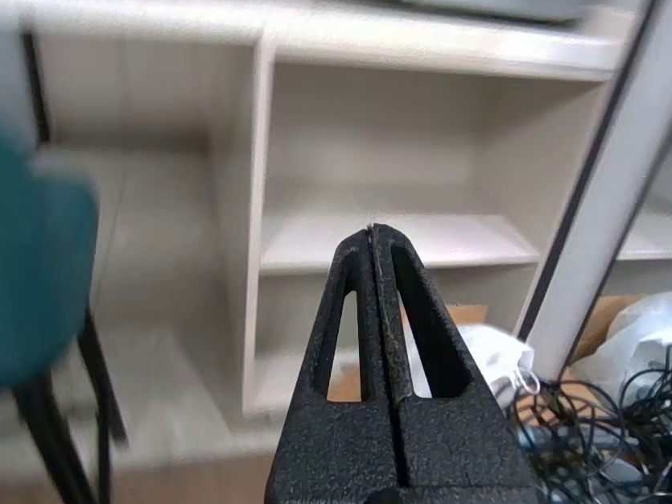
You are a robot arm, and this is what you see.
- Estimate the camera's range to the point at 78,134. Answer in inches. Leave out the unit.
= 95.4
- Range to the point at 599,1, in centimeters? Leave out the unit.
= 86.8
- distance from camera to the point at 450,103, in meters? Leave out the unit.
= 1.157
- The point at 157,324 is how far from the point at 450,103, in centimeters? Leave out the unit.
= 92.8
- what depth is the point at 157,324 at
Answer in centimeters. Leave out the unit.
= 137.7
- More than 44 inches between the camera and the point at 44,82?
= yep
